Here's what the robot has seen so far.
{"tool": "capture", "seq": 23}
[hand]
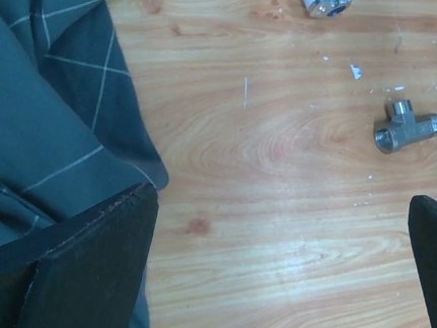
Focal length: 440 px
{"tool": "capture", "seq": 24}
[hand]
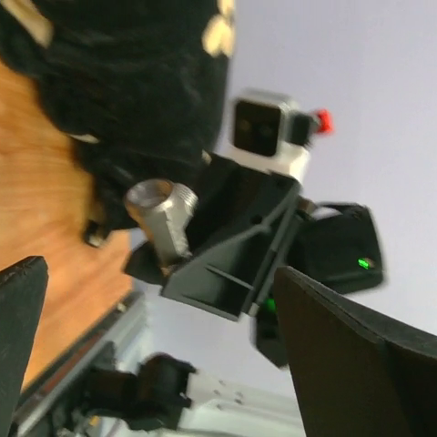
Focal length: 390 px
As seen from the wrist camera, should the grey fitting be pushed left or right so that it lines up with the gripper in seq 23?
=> Left.
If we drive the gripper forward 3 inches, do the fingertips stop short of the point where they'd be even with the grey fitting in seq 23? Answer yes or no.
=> Yes.
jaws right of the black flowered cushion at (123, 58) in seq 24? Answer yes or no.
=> Yes.
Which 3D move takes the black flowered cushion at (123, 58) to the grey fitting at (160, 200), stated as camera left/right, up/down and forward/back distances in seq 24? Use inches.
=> 1.4 inches to the right, 5.8 inches down and 7.6 inches back.
